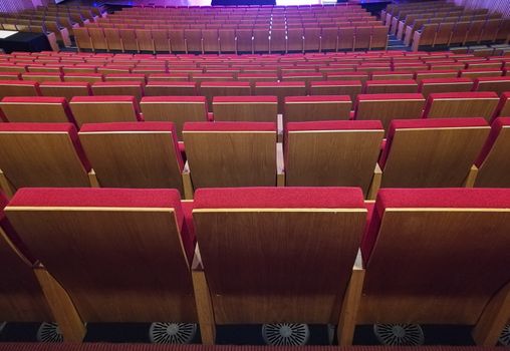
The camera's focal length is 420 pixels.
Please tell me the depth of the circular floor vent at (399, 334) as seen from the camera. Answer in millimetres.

1605 millimetres.

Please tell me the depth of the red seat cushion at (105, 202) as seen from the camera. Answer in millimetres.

1116 millimetres.

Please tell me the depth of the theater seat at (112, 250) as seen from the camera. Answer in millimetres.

1222 millimetres.

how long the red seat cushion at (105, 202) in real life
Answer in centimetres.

44.9 centimetres.

